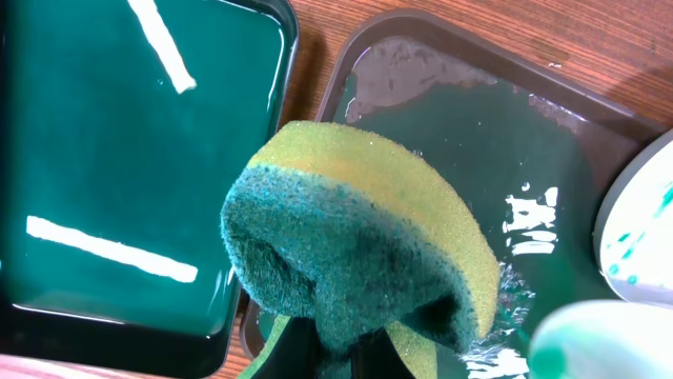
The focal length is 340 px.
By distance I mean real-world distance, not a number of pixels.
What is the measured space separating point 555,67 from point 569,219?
12.4cm

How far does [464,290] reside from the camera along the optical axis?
0.068 metres

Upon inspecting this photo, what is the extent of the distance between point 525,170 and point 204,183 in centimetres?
24.5

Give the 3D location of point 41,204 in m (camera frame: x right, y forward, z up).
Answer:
(-0.210, 0.240, -0.010)

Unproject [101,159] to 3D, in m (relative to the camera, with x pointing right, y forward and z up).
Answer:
(-0.164, 0.235, 0.021)

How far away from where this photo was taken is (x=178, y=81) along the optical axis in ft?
0.739

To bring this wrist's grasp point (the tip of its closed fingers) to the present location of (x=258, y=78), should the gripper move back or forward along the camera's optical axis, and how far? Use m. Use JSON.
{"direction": "forward", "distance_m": 0.134}

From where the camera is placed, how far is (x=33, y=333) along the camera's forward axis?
247mm

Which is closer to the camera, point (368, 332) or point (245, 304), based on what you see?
point (368, 332)

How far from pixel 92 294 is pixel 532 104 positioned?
0.366 m

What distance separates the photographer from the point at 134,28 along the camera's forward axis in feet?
0.703

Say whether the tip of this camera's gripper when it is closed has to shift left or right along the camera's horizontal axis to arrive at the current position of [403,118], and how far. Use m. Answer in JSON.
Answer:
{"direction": "right", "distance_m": 0.048}

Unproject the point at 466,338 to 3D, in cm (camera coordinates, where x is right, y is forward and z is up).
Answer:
(2.9, 7.6, -3.3)

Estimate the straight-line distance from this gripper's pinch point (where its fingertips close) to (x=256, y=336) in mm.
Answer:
219

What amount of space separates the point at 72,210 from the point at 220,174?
110 millimetres

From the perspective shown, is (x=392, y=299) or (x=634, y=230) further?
(x=634, y=230)

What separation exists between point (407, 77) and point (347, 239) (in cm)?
19.8

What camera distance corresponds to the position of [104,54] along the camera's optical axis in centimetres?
21.7

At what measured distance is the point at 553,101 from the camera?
252mm

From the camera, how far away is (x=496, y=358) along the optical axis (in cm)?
31.9

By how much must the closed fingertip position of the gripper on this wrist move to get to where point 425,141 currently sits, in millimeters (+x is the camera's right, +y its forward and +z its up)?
(66, 157, 70)

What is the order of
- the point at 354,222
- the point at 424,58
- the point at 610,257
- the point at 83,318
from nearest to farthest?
the point at 354,222
the point at 424,58
the point at 83,318
the point at 610,257

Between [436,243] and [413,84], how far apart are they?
19.8 centimetres

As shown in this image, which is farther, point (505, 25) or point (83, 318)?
point (83, 318)

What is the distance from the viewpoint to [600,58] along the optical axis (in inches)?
9.79

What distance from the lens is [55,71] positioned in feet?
0.711

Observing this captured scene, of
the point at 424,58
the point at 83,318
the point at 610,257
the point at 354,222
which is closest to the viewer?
the point at 354,222
